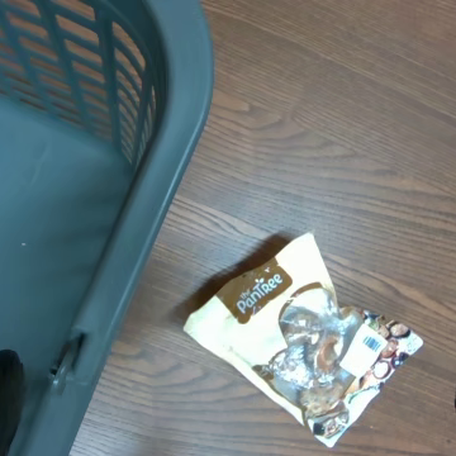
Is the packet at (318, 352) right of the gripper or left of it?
Right, as far as I can tell.
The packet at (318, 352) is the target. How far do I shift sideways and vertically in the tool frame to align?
It's 84 mm right and 223 mm down.
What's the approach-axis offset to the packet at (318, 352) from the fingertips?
Still 248 mm.
